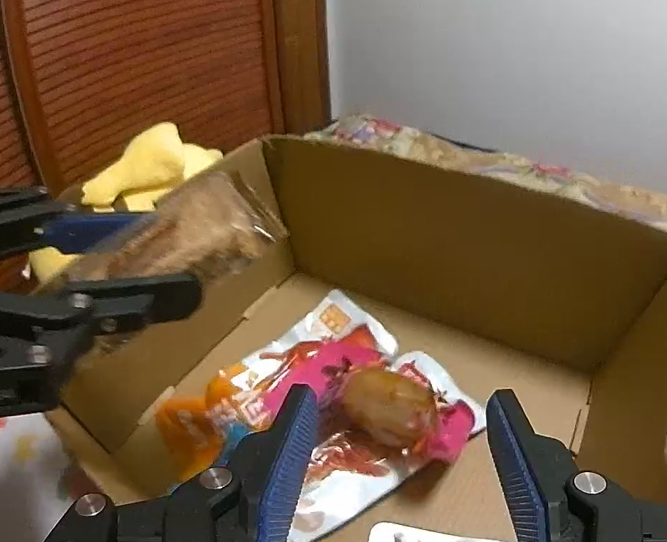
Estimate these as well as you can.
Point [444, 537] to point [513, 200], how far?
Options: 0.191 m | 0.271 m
0.191 m
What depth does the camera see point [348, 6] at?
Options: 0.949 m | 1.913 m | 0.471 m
1.913 m
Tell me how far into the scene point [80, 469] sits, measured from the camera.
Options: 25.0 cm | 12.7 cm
25.0 cm
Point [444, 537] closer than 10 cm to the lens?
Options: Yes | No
No
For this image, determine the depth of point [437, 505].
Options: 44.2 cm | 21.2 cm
21.2 cm
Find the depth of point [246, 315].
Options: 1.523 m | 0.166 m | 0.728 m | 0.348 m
0.348 m
